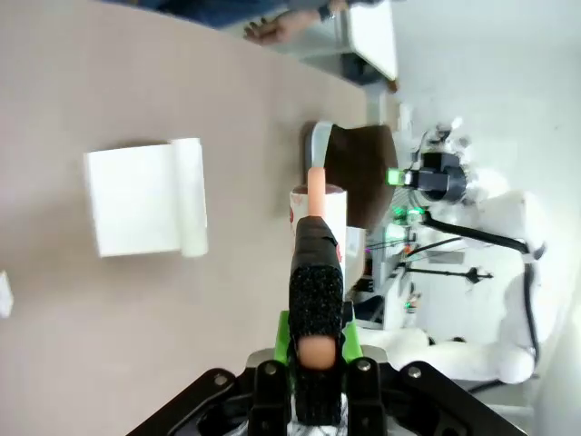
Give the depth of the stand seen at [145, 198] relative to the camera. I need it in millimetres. 288
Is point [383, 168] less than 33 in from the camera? Yes
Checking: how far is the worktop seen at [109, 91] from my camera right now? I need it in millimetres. 278
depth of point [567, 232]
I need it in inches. 99
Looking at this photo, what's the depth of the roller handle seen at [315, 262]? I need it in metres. 0.12
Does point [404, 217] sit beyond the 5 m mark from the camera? No
